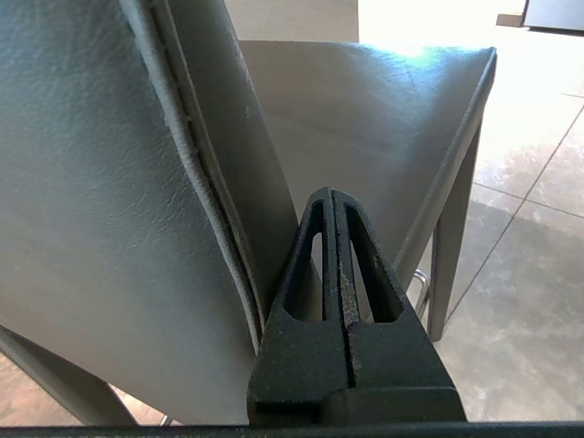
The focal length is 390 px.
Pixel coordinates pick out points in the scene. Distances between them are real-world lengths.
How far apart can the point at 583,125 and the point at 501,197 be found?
0.407m

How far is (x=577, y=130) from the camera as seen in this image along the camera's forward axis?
43.52 inches

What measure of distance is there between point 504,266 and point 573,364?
22.6cm

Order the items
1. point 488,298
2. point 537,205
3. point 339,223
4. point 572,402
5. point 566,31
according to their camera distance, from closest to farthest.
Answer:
point 339,223
point 572,402
point 488,298
point 537,205
point 566,31

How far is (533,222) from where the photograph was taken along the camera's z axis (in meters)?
0.909

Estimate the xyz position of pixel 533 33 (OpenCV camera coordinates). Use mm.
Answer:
(1007, -775, 1601)

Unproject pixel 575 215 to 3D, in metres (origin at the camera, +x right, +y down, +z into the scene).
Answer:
(0.665, -0.008, 0.899)

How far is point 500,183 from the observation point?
40.00 inches

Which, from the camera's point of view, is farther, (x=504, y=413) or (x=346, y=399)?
(x=504, y=413)

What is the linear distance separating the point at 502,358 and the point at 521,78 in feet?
3.562

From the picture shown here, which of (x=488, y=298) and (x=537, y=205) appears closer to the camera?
(x=488, y=298)

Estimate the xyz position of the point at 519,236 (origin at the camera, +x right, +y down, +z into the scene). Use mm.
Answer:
(524, 40, 889)

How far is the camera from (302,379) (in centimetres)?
6.8

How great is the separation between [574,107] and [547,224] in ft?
1.765

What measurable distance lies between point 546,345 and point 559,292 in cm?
12.9

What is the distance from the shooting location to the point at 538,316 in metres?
0.750

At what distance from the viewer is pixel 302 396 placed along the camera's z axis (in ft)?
0.214

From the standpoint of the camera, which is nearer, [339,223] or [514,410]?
[339,223]

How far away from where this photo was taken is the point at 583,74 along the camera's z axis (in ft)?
4.298

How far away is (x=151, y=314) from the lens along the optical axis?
0.434 feet

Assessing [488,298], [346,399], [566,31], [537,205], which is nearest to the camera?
[346,399]

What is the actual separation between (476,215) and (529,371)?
39.2 centimetres

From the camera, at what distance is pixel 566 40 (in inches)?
59.36
